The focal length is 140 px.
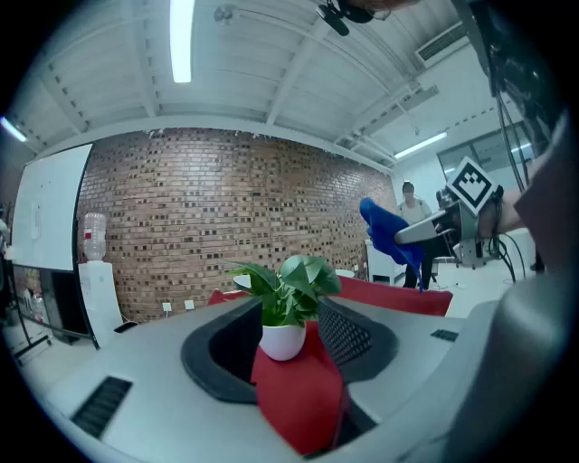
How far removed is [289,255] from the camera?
1.834 metres
